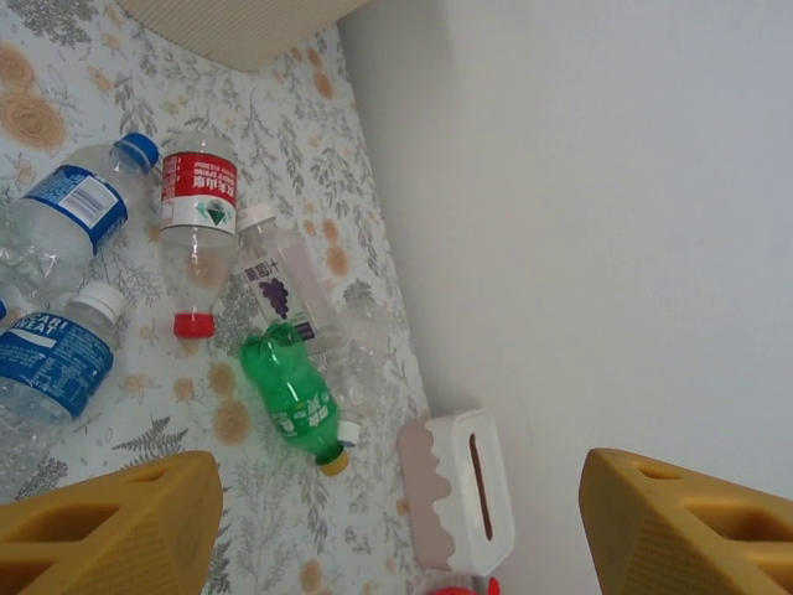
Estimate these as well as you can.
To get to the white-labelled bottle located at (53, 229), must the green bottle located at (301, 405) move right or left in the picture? Left
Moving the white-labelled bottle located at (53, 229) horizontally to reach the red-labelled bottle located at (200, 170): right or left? Right
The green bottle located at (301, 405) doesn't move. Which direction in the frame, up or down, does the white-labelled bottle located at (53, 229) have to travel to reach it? Down
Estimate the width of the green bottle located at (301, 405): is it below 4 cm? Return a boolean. False
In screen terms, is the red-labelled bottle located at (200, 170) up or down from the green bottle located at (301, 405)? Up
